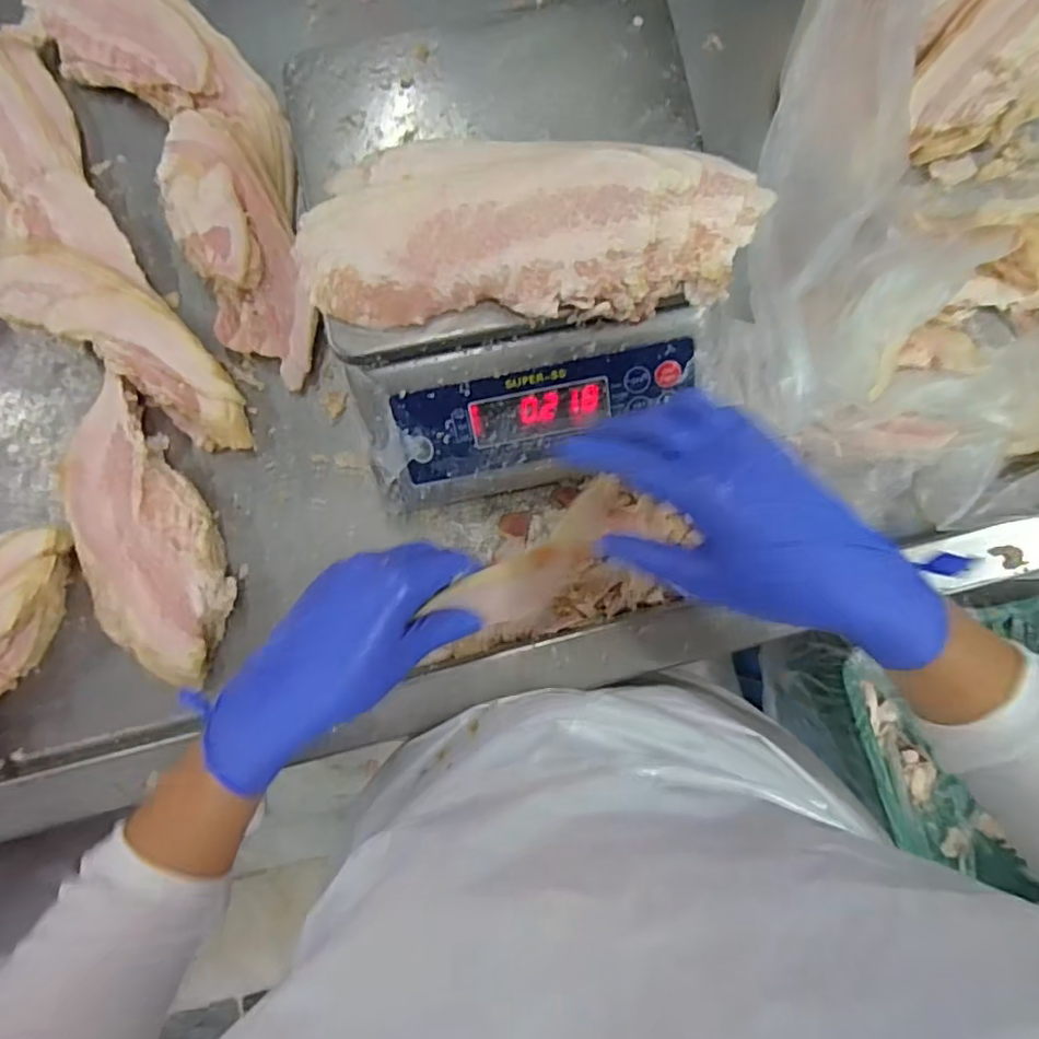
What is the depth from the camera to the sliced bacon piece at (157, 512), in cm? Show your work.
Opposite edges: (104, 378), (205, 683)
True size across the view ≈ 21.5 cm
Size in the image = √((205 − 104)² + (683 − 378)²) = 321 px
Focal length ≈ 650 px
Distance from the camera = focal length × true size ÷ size in the image = 650 × 21.5 ÷ 321 = 43.5 cm
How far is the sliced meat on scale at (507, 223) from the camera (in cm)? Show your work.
Opposite edges: (296, 238), (755, 226)
True size across the view ≈ 24.1 cm
Size in the image = √((755 − 296)² + (238 − 226)²) = 459 px
Distance from the camera = focal length × true size ÷ size in the image = 650 × 24.1 ÷ 459 = 34.1 cm
